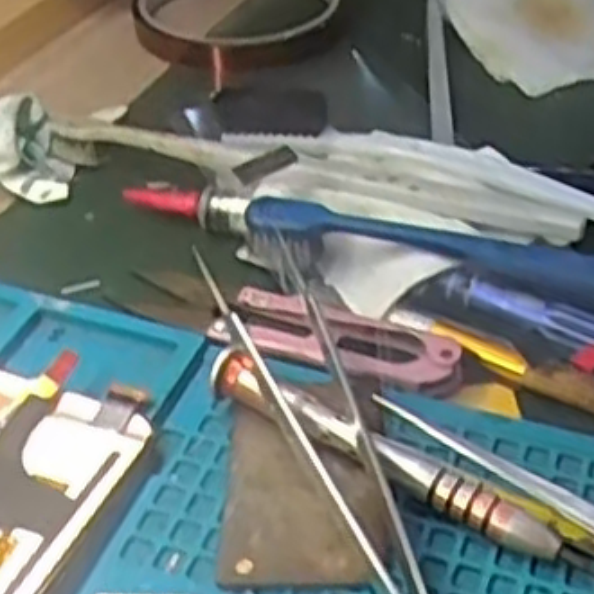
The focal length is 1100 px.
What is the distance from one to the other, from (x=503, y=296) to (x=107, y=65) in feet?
0.691

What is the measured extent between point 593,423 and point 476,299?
0.049 metres

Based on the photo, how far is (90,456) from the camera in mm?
264

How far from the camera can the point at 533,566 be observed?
0.243 metres

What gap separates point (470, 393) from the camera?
0.957 feet

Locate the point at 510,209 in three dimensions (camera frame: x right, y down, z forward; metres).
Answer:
(0.062, -0.026, 0.318)

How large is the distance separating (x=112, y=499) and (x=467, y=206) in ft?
0.435

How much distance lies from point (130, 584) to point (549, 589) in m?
0.091

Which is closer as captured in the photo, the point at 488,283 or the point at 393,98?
the point at 488,283

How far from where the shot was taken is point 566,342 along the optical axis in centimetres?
29.4

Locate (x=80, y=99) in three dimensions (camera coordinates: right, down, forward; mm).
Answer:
(-82, -75, 424)

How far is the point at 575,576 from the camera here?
0.240m

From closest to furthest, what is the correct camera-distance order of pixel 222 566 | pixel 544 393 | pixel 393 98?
pixel 222 566, pixel 544 393, pixel 393 98

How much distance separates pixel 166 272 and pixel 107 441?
0.237 feet

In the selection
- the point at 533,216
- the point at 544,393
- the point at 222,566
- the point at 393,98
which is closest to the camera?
the point at 222,566

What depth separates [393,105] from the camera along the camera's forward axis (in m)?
0.416

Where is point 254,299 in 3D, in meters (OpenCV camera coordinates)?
(-0.012, 0.001, 0.316)

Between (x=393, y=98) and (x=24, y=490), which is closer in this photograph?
(x=24, y=490)

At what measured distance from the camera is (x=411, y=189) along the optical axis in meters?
0.329

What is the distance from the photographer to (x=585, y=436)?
27.2 cm

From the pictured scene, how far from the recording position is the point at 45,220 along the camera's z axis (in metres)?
0.353

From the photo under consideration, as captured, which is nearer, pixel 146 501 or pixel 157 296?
pixel 146 501

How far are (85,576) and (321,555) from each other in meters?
0.051
